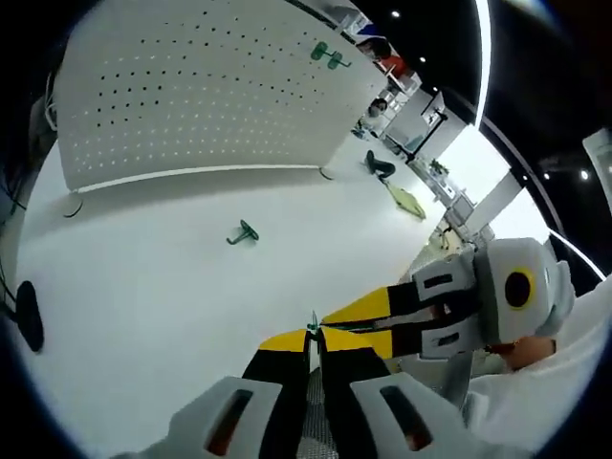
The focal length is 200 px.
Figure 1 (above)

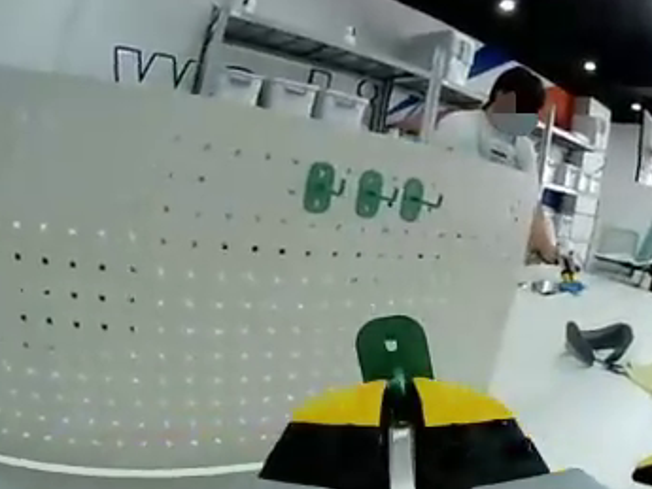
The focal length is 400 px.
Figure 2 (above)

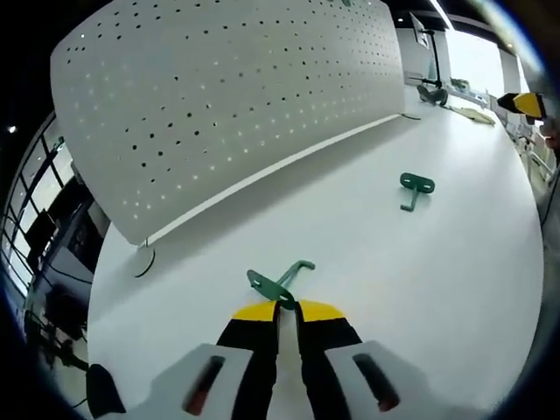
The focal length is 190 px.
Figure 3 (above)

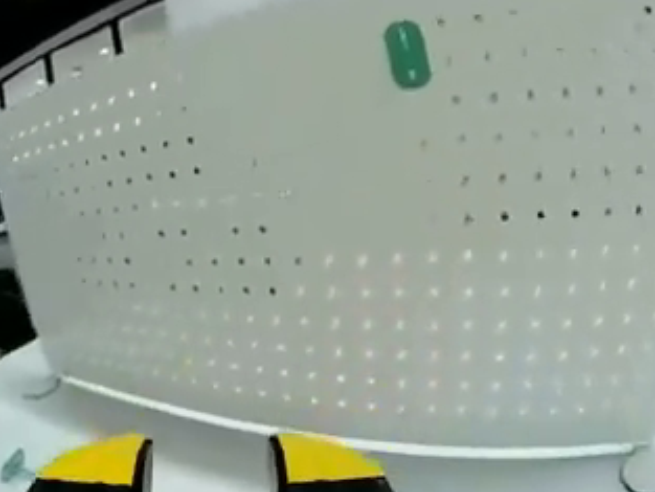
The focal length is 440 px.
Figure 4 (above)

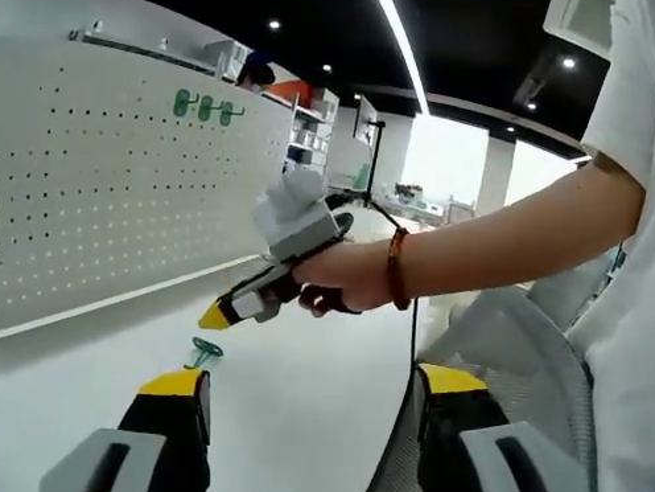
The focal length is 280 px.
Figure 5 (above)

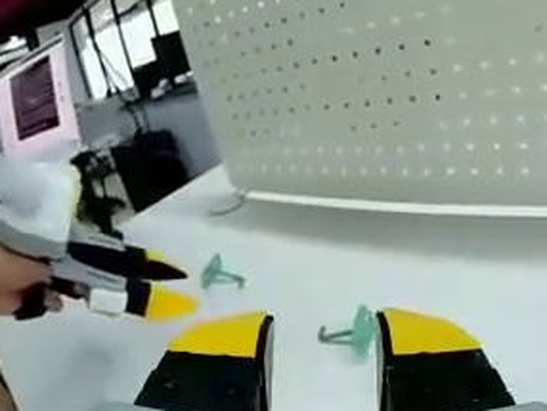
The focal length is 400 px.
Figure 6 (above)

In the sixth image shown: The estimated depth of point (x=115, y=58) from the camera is 5.398 m.
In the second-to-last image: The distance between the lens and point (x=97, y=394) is 0.185 m.
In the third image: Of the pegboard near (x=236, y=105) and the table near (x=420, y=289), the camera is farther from the pegboard.
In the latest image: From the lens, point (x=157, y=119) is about 2.671 m away.
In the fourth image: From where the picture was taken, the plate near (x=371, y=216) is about 0.312 m away.
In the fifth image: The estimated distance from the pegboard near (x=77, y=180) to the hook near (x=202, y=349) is 0.278 m.
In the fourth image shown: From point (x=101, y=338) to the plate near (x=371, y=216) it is 0.342 m.
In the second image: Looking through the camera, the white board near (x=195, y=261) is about 0.320 m away.
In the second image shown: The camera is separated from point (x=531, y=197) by 0.485 m.
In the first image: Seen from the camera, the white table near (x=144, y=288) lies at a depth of 0.191 m.
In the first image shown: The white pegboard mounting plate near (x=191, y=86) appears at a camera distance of 0.212 m.
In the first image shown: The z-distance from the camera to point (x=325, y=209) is 0.507 m.
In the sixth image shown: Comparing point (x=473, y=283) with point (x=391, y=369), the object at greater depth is point (x=473, y=283).
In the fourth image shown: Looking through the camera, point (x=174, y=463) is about 0.362 m away.
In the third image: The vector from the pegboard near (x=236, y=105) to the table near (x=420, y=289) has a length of 0.274 m.
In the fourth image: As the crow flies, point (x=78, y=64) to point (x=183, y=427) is 4.471 m.
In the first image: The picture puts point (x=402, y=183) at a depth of 1.134 m.
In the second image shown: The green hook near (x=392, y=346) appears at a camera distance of 0.137 m.
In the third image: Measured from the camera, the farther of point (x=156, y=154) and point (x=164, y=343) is point (x=156, y=154).
